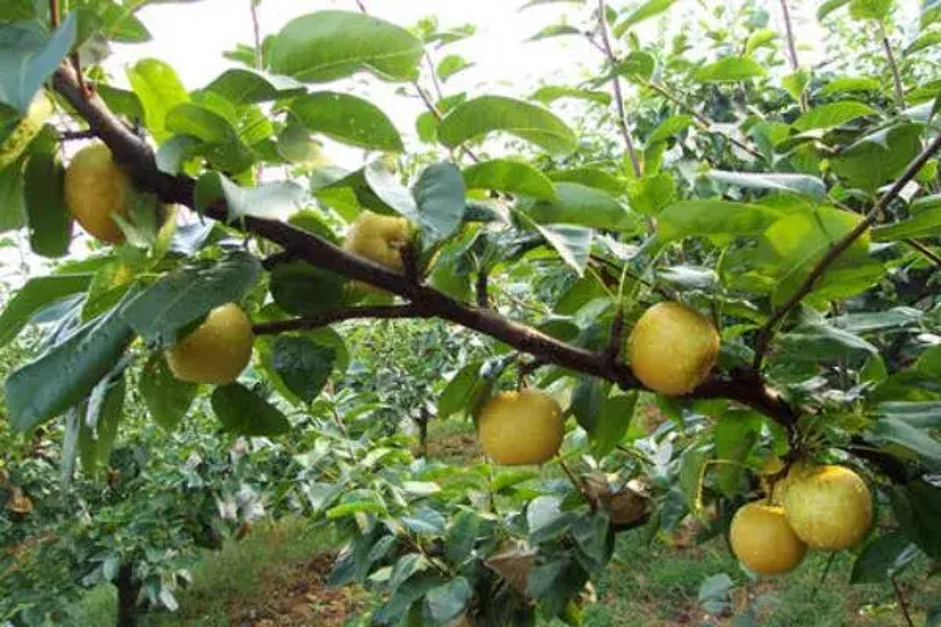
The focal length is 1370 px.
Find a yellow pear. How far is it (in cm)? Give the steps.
Location: (98, 193)
Opposite edges: (88, 146), (110, 243)
Span in the image = √((110 − 88)² + (243 − 146)²) = 99 px
Actual span ≈ 8.2 cm
Depth = focal length × actual span / span in the image = 1370 × 8.2 / 99 = 113.5 cm
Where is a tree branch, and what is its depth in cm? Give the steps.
Location: (386, 279)
Opposite edges: (54, 85), (788, 424)
Span in the image = √((788 − 54)² + (424 − 85)²) = 809 px
Actual span ≈ 68.7 cm
Depth = focal length × actual span / span in the image = 1370 × 68.7 / 809 = 116.3 cm
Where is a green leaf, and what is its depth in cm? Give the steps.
Location: (344, 47)
Opposite edges: (272, 46), (424, 50)
Span in the image = √((424 − 272)² + (50 − 46)²) = 152 px
Actual span ≈ 12.1 cm
Depth = focal length × actual span / span in the image = 1370 × 12.1 / 152 = 109.1 cm
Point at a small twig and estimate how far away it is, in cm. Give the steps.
Location: (339, 317)
Opposite edges: (253, 329), (421, 308)
Span in the image = √((421 − 253)² + (329 − 308)²) = 169 px
Actual span ≈ 14.8 cm
Depth = focal length × actual span / span in the image = 1370 × 14.8 / 169 = 120.0 cm
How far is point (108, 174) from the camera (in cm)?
113.0
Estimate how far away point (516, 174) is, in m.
1.161
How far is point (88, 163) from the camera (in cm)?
113.5
